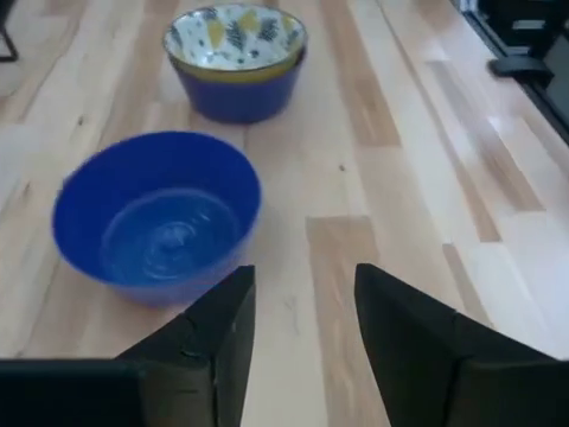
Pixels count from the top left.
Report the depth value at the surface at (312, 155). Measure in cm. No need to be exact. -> About 32 cm from the camera.
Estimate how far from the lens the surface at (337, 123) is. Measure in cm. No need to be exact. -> I'd estimate 34 cm.
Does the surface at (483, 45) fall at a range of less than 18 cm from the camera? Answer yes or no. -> No.
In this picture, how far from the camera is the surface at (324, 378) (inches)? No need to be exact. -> About 8 in.
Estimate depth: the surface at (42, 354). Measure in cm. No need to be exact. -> It's 21 cm away.
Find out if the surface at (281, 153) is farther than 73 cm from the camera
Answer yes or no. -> No.
